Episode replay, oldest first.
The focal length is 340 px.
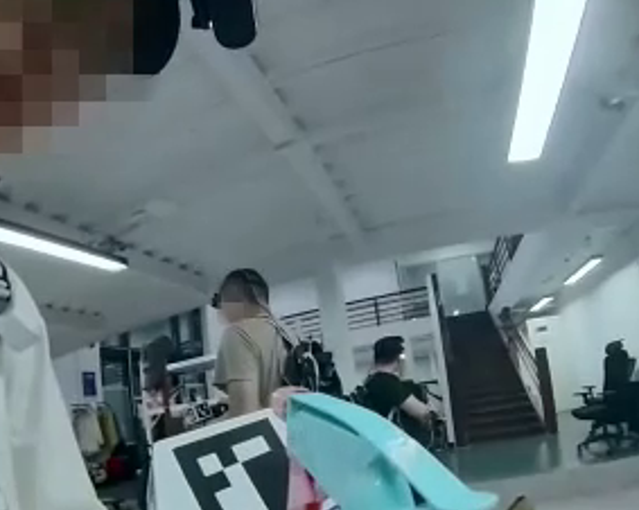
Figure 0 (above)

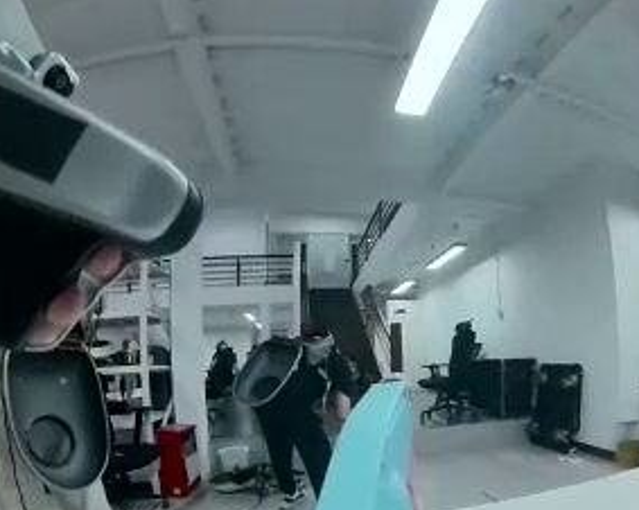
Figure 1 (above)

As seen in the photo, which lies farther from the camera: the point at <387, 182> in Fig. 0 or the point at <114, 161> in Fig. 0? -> The point at <387, 182> in Fig. 0
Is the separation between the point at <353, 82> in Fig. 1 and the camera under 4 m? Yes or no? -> Yes
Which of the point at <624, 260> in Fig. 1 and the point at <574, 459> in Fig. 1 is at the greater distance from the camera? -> The point at <624, 260> in Fig. 1
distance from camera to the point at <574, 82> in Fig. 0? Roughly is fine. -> 1.8 m
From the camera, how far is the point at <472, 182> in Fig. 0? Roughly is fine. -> 2.8 m
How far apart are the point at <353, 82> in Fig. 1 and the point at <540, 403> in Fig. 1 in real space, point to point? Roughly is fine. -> 3.4 m
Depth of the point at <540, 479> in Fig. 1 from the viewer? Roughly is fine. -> 1.9 m
